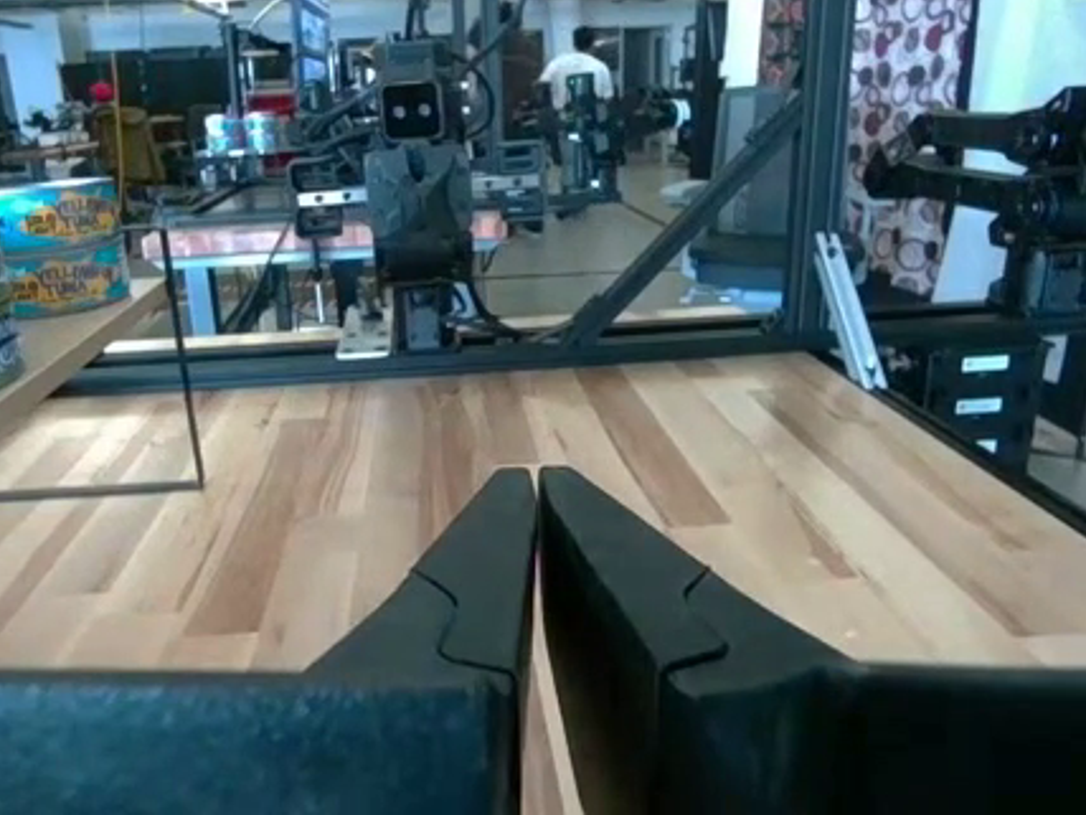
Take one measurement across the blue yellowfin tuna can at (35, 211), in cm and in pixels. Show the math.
Physical span ≈ 3.1 cm
Opposite edges: (32, 186), (40, 246)
Span in the image = √((40 - 32)² + (246 - 186)²) = 61 px
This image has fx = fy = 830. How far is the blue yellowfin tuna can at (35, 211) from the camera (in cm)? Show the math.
Distance from the camera = focal length · physical span / span in the image = 830 · 3.1 / 61 = 42.2 cm
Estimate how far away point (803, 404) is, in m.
0.653
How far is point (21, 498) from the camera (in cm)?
55.8
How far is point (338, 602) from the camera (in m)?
0.427
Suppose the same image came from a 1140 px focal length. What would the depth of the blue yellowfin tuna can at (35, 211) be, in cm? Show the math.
Distance from the camera = focal length · physical span / span in the image = 1140 · 3.1 / 61 = 57.9 cm
